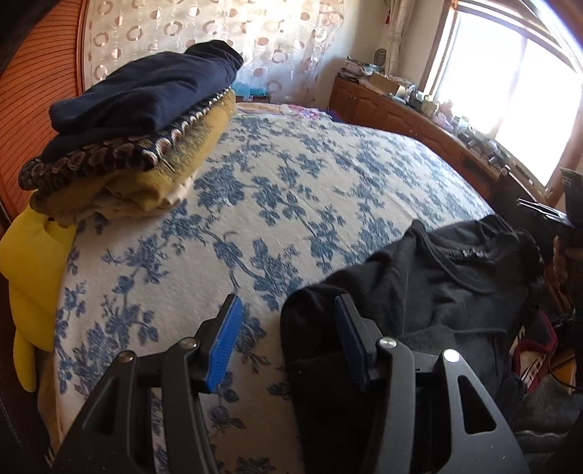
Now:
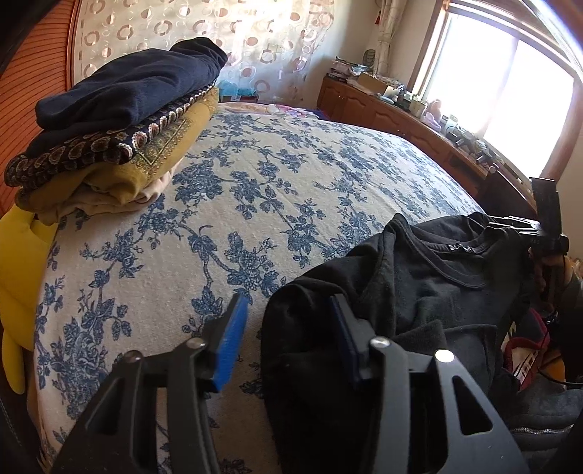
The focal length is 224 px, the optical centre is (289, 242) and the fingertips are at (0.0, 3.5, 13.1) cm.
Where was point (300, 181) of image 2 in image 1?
[320, 187]
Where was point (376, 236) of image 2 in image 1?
[395, 243]
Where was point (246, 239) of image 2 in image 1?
[270, 245]
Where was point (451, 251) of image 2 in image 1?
[464, 257]
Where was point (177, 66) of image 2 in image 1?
[196, 70]
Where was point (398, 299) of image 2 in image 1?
[411, 304]
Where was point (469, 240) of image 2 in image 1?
[481, 245]
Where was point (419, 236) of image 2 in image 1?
[435, 241]
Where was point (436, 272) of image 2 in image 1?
[450, 278]
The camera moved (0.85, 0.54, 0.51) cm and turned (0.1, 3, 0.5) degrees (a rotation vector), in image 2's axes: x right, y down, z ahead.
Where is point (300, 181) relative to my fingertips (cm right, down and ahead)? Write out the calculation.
Same point in image 1: (320, 187)
Lens distortion: small
Without the rotation = (320, 187) rotated by (-0.1, -3, -0.5) degrees = (308, 188)
Shift in x = 308 - 300 = 8 px, too small to triangulate
Depth ≈ 22.7 cm
Right of the camera ≈ 1.1 cm
Down from the camera ≈ -6.4 cm
Offset = (right, down, depth) - fingertips = (1.1, -6.4, 22.7) - (0.0, 3.5, 13.1) = (1.1, -9.9, 9.6) cm
Between the fingers? no
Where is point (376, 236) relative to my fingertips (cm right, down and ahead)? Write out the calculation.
Same point in image 1: (395, 243)
Lens distortion: small
Without the rotation = (395, 243) rotated by (-0.1, -3, -0.5) degrees = (381, 243)
Shift in y = 243 - 236 = 7 px, too small to triangulate
Depth ≈ 16.0 cm
Right of the camera ≈ 6.5 cm
Down from the camera ≈ -0.4 cm
Offset = (right, down, depth) - fingertips = (6.5, -0.4, 16.0) - (0.0, 3.5, 13.1) = (6.5, -3.9, 2.9) cm
Between the fingers? no
